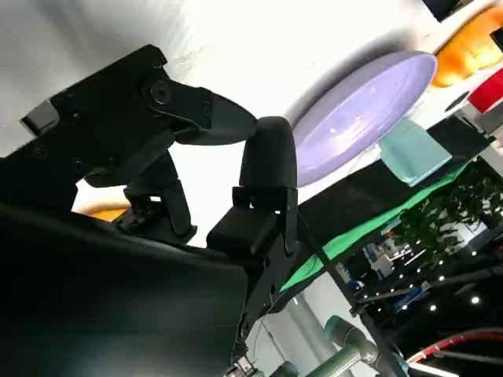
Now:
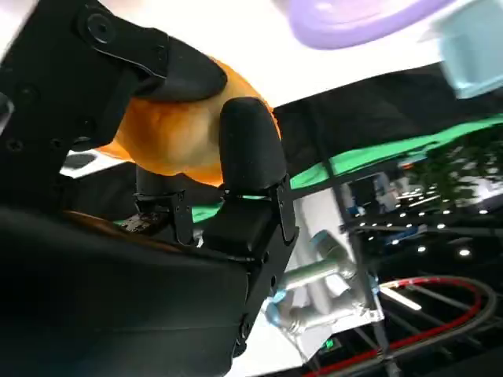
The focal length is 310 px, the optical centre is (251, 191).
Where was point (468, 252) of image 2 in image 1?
[478, 299]
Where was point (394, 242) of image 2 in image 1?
[403, 307]
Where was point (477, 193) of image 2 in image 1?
[461, 238]
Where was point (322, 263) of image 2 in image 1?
[343, 353]
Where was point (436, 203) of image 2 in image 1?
[428, 257]
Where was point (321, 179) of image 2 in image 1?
[318, 267]
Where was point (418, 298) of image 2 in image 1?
[451, 365]
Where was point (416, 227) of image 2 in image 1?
[419, 285]
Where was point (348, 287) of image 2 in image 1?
[376, 372]
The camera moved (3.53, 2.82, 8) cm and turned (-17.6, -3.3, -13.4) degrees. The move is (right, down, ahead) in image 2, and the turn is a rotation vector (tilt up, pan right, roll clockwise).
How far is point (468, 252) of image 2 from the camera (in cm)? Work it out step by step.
Match in image 1: (478, 299)
Lens distortion: small
Without the rotation = (478, 299) rotated by (17.6, 3.3, 13.4) degrees = (467, 251)
Parallax in x = 467 - 468 = -1 px, too small to triangulate
Depth ≈ 465.9 cm
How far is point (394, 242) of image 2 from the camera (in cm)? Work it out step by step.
Match in image 1: (403, 307)
Lens distortion: small
Without the rotation = (403, 307) rotated by (17.6, 3.3, 13.4) degrees = (394, 241)
Parallax in y = 241 - 242 = -1 px, too small to triangulate
Depth ≈ 538.7 cm
